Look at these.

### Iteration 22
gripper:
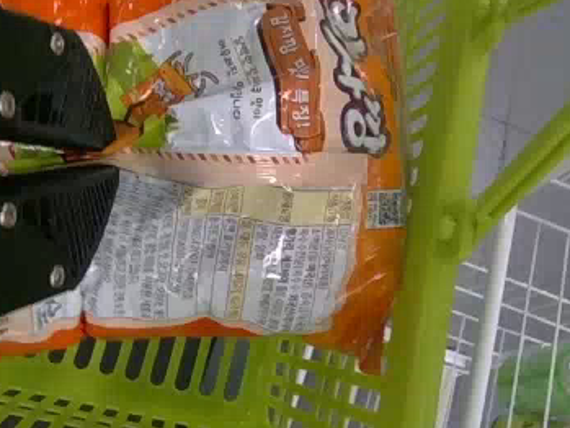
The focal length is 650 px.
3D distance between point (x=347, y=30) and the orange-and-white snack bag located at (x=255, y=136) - 0.04 m.
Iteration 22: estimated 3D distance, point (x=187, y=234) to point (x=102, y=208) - 0.03 m.

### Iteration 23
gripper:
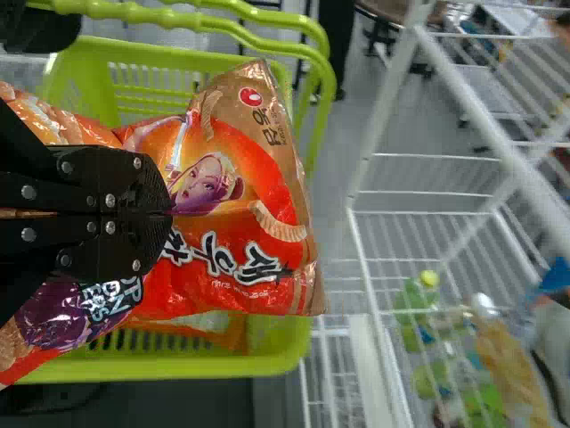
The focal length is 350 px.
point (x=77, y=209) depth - 0.11 m.
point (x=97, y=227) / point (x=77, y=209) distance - 0.01 m.
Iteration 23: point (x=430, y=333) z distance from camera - 0.64 m.

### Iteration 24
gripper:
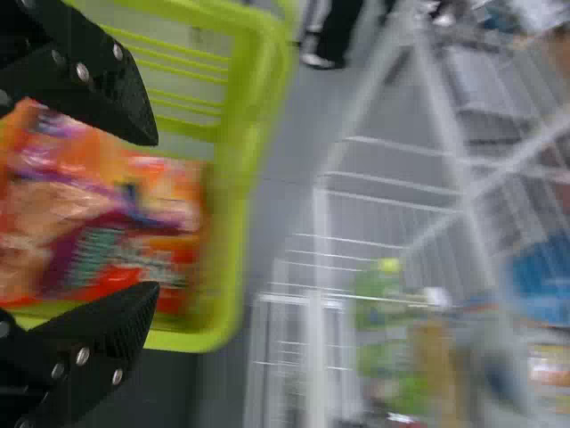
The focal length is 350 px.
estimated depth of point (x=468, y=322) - 0.38 m.
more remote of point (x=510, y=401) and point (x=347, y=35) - Point (x=347, y=35).
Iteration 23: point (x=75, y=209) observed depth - 0.11 m.
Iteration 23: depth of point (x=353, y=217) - 0.53 m.
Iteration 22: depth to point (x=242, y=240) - 0.19 m.
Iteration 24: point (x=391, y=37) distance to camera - 0.34 m.
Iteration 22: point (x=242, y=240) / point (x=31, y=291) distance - 0.06 m.
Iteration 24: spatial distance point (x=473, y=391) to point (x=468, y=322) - 0.07 m.
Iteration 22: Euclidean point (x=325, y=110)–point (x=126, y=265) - 0.07 m.
